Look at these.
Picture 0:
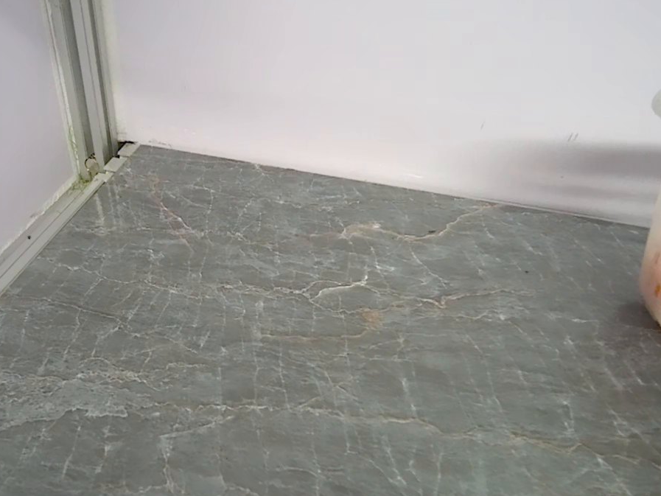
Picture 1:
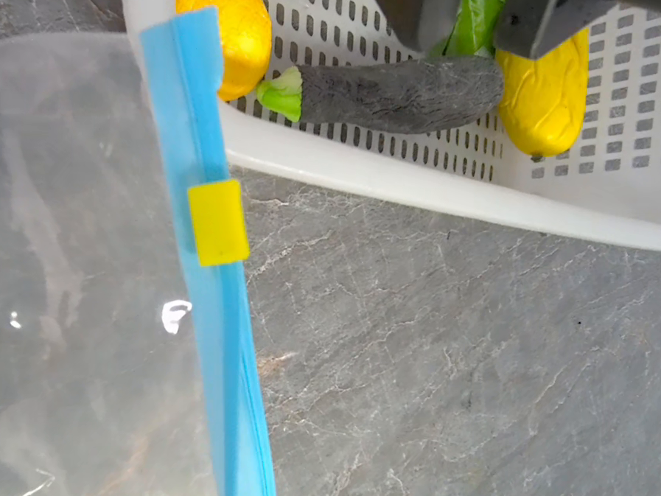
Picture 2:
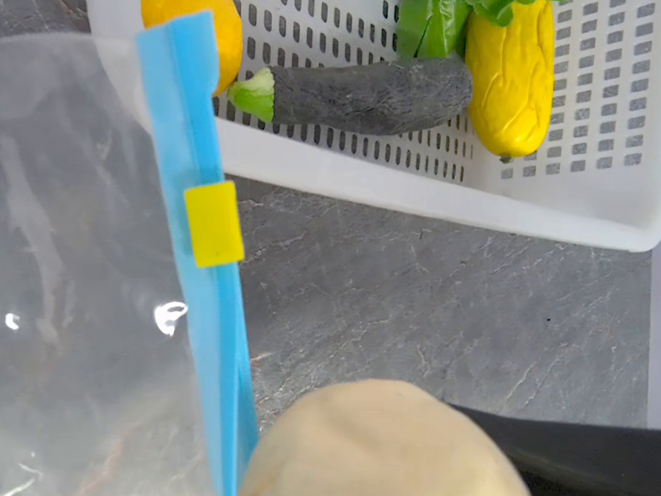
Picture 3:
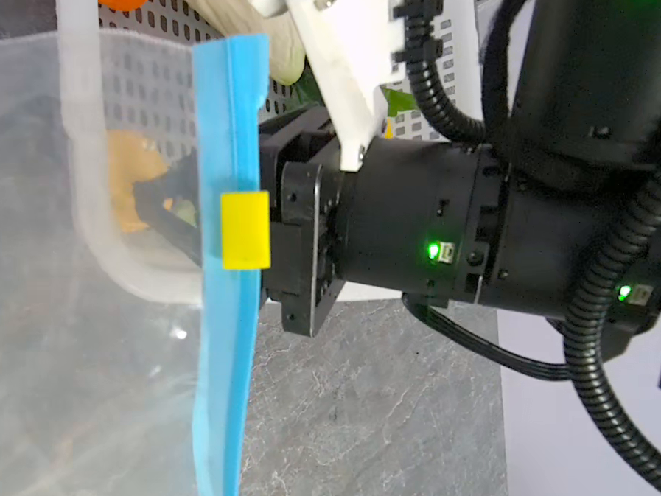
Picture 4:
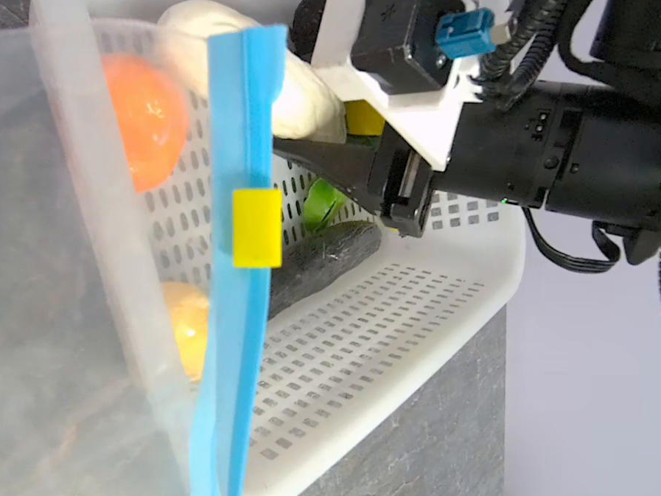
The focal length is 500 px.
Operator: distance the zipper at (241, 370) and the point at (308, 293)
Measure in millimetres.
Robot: Just about 311 millimetres.
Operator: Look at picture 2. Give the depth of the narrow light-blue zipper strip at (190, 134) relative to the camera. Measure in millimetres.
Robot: Approximately 90 millimetres.
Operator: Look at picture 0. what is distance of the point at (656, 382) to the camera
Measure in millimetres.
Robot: I'd estimate 302 millimetres.
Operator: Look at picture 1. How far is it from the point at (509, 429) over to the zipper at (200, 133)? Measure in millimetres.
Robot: Straight line: 386 millimetres.
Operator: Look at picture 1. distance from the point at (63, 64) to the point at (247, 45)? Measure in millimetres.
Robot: About 82 millimetres.
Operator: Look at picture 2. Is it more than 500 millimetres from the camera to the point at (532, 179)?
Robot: Nope.
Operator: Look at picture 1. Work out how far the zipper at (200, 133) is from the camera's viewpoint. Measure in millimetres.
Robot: I'd say 89 millimetres.
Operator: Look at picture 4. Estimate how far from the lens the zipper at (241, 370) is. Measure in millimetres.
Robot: The camera is 77 millimetres from the zipper at (241, 370).
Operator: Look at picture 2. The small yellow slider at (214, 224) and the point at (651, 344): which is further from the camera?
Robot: The point at (651, 344) is the farther one.
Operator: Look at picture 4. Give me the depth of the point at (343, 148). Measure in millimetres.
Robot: Maybe 281 millimetres.
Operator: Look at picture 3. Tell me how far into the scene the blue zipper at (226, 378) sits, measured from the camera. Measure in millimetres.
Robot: 91 millimetres from the camera.
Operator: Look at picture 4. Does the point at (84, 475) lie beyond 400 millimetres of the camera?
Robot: Nope.
